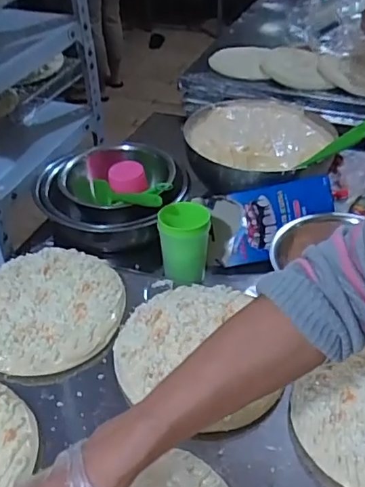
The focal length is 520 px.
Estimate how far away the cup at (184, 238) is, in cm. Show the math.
Endpoints: (184, 201), (184, 285)
Actual size ≈ 12.8 cm
Apparent size = 285 - 201 = 84 px
Depth = focal length × actual size / apparent size = 520 × 12.8 / 84 = 79.2 cm
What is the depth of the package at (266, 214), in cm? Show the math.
Endpoints: (210, 236), (334, 209)
Actual size ≈ 20.4 cm
Apparent size = √((334 - 210)² + (236 - 209)²) = 127 px
Depth = focal length × actual size / apparent size = 520 × 20.4 / 127 = 83.5 cm
